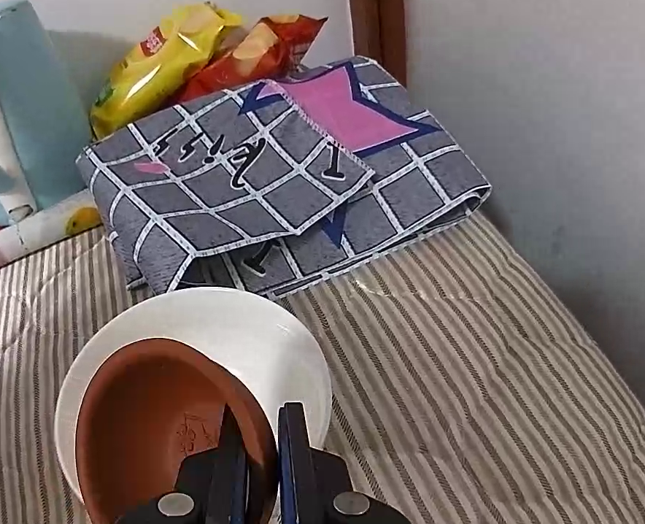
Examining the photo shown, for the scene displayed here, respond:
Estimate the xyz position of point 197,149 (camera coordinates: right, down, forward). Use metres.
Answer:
(-0.092, -0.086, 0.322)

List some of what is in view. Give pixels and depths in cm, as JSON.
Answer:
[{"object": "smaller clay bowl", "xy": [167, 425], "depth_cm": 12.1}, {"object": "white bowl", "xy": [255, 338], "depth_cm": 21.0}]

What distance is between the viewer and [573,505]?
182mm

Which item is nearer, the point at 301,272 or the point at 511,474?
the point at 511,474

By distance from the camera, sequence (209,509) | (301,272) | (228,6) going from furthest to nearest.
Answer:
(228,6)
(301,272)
(209,509)

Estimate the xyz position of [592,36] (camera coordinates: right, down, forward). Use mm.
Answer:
(224, -185, 283)

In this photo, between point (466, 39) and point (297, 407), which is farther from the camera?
point (466, 39)

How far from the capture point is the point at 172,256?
0.778 ft

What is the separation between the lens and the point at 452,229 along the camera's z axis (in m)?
0.33

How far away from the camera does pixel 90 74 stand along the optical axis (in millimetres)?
442

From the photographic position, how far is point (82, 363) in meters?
0.19

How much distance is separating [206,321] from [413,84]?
0.47 meters

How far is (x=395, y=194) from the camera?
320 millimetres

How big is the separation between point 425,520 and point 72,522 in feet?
0.60

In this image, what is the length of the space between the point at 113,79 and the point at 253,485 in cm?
43.7

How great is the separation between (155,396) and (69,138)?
0.34 metres

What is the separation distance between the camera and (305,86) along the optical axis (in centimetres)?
35.2

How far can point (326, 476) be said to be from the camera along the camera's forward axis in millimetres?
88
